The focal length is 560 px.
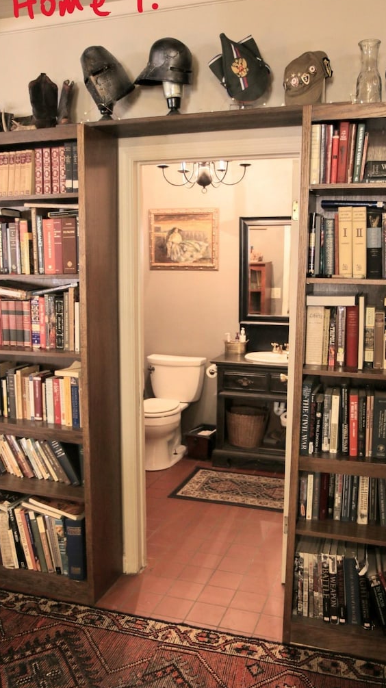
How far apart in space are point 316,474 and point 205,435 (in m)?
2.22

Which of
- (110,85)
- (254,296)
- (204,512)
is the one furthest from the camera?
(254,296)

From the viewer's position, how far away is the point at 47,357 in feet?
9.32

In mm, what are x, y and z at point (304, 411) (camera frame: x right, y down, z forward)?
(444, 270, 2224)

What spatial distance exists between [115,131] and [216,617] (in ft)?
7.31

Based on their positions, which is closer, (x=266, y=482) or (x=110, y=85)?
(x=110, y=85)

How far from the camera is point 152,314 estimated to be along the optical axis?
4.88 meters

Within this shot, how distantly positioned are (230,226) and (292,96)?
2.31m

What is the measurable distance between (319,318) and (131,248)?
965 millimetres

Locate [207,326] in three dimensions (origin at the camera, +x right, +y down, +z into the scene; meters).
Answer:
(0.12, -0.14, 4.71)

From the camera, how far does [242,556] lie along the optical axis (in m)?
3.05

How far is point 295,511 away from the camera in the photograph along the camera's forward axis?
7.39 feet

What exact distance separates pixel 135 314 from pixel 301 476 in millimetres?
1072

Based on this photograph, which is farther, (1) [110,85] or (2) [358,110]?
(1) [110,85]

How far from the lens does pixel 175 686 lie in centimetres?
209

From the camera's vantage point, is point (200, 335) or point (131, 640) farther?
point (200, 335)

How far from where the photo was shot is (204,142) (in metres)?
2.45

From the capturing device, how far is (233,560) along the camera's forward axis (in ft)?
9.87

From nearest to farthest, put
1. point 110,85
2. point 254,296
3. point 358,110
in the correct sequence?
1. point 358,110
2. point 110,85
3. point 254,296

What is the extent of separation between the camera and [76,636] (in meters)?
2.37

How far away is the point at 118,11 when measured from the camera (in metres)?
2.52

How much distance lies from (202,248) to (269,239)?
1.87 ft

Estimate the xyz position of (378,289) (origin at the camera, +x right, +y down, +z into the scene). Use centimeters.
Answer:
(77, -23, 230)
